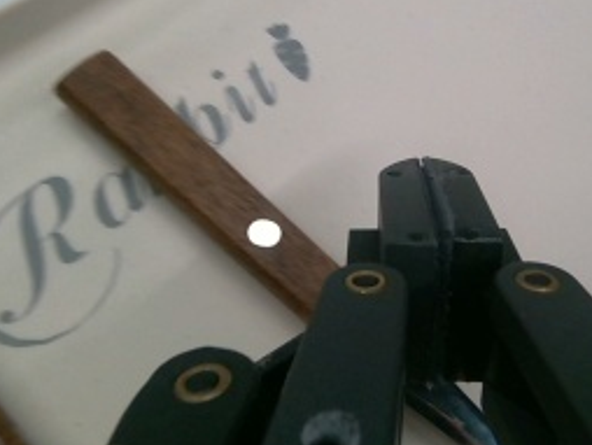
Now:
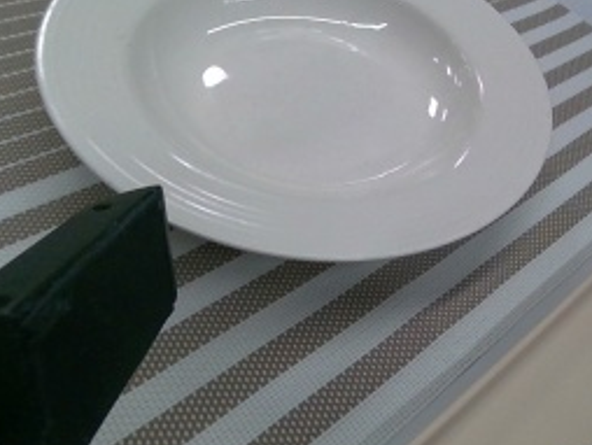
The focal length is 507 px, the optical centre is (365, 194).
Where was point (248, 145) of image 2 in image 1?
out of view
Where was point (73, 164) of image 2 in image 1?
out of view
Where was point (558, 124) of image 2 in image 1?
out of view
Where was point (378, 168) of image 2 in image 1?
out of view
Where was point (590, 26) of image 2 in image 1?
out of view
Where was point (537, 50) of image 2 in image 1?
out of view
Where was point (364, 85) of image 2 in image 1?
out of view
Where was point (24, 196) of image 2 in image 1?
out of view
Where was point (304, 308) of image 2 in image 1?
out of view
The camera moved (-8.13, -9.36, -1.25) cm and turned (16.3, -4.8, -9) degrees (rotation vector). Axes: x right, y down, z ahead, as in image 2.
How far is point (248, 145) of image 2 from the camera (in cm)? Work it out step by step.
Match in image 1: out of view, so can't triangulate
Estimated depth ≈ 21.3 cm
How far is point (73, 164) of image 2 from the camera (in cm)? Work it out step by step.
Match in image 1: out of view, so can't triangulate
Estimated depth ≈ 19.7 cm
